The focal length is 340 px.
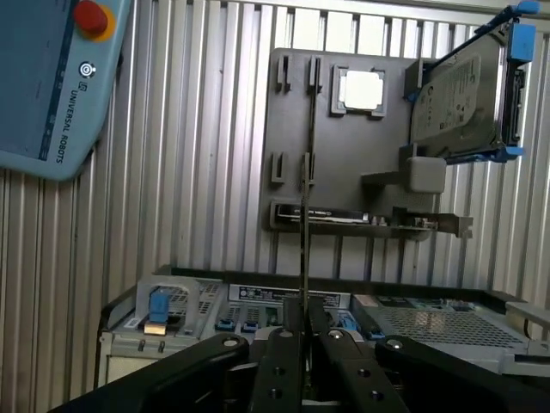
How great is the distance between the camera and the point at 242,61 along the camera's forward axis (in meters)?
0.402

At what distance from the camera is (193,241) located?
0.406 metres

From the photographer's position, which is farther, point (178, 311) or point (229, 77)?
point (229, 77)

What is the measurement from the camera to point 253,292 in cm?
39.5

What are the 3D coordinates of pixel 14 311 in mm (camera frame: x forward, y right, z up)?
(401, -312, -120)

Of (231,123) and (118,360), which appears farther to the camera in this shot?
(231,123)

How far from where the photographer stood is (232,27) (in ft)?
1.313

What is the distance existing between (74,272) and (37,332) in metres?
0.086

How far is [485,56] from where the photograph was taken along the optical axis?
0.907 ft

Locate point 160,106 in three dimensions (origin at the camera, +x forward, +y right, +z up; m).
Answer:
(0.399, -0.135, 0.123)

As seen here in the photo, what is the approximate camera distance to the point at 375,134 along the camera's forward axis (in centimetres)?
40.3

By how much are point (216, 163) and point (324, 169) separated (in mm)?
128

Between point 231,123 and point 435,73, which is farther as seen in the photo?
point 231,123

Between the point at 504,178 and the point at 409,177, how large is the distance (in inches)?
9.49

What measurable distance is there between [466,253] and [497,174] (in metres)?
0.108

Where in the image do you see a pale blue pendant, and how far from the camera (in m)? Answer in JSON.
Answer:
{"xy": [51, 85], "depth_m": 0.357}

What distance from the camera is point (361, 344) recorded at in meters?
0.106

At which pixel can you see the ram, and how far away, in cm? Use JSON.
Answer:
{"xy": [331, 216], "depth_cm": 33.1}

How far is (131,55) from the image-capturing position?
0.395m
